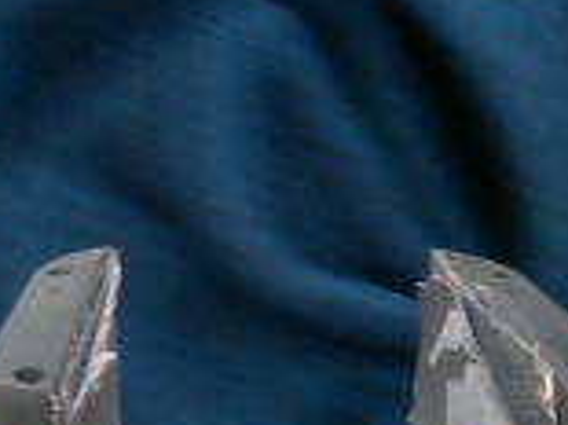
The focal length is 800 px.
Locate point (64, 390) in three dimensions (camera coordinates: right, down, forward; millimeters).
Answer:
(-21, 17, 73)

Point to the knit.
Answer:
[302, 111]

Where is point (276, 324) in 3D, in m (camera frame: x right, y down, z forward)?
(-0.002, 0.026, 0.181)

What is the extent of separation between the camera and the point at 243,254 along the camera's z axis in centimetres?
17.7

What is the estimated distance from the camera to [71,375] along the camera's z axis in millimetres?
76

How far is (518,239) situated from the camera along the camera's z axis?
0.204 m

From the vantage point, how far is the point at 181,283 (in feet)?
0.582

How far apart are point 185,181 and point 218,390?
4.7cm

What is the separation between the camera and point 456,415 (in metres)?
0.090

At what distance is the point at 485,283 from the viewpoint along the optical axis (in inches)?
3.92

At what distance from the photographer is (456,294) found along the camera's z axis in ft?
0.335

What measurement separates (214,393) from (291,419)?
0.75 inches

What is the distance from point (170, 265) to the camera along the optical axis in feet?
0.579
